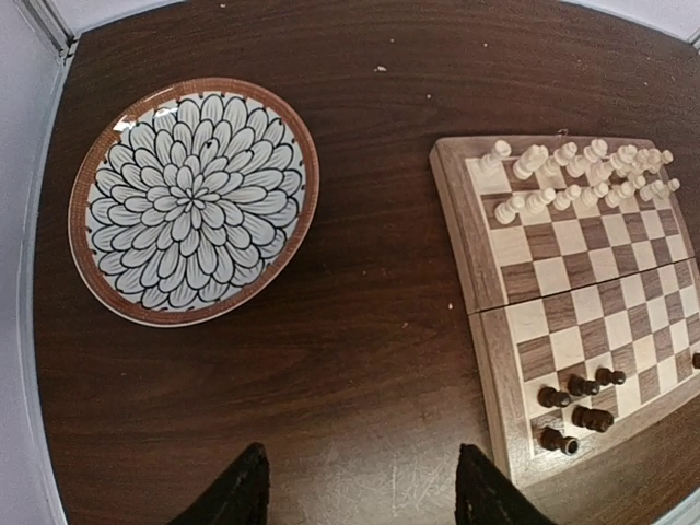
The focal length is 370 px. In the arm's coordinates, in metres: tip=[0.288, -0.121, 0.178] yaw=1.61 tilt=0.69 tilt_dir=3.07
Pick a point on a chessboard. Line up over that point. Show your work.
Chessboard: at (580, 292)
Spot straight below the gripper: (343, 406)
Error right in the picture ~ 0.190 m
Error up in the picture ~ 0.081 m
Picture right, in the arm's axes = (cos(yaw), sin(yaw)) = (cos(1.61), sin(1.61)) = (-0.039, 0.999)
Picture up, in the arm's axes = (-sin(yaw), cos(yaw)) = (-0.999, -0.039)
Move = error right * picture right + error up * picture up = 0.190 * (-0.039, 0.999) + 0.081 * (-0.999, -0.039) = (-0.088, 0.187) m
Target = tip + move = (0.288, -0.121) + (-0.088, 0.187) = (0.200, 0.066) m
Length of the move = sqrt((-0.088)**2 + 0.187**2) = 0.207 m
Already lined up (within 0.02 m)? 0.207 >= 0.02, so no
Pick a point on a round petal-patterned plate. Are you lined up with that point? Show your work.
Round petal-patterned plate: at (193, 199)
Spot straight below the gripper: (343, 406)
Error right in the picture ~ -0.123 m
Error up in the picture ~ 0.153 m
Picture right, in the arm's axes = (cos(yaw), sin(yaw)) = (cos(1.61), sin(1.61)) = (-0.039, 0.999)
Picture up, in the arm's axes = (-sin(yaw), cos(yaw)) = (-0.999, -0.039)
Move = error right * picture right + error up * picture up = -0.123 * (-0.039, 0.999) + 0.153 * (-0.999, -0.039) = (-0.148, -0.129) m
Target = tip + move = (0.288, -0.121) + (-0.148, -0.129) = (0.140, -0.250) m
Length of the move = sqrt((-0.148)**2 + (-0.129)**2) = 0.196 m
Lined up (within 0.02 m)? 0.196 >= 0.02, so no
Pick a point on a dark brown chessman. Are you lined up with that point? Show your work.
Dark brown chessman: at (596, 420)
Spot straight below the gripper: (343, 406)
Error right in the picture ~ 0.180 m
Error up in the picture ~ -0.020 m
Picture right, in the arm's axes = (cos(yaw), sin(yaw)) = (cos(1.61), sin(1.61)) = (-0.039, 0.999)
Picture up, in the arm's axes = (-sin(yaw), cos(yaw)) = (-0.999, -0.039)
Move = error right * picture right + error up * picture up = 0.180 * (-0.039, 0.999) + (-0.020) * (-0.999, -0.039) = (0.013, 0.181) m
Target = tip + move = (0.288, -0.121) + (0.013, 0.181) = (0.301, 0.060) m
Length of the move = sqrt(0.013**2 + 0.181**2) = 0.181 m
Lined up (within 0.02 m)? 0.181 >= 0.02, so no
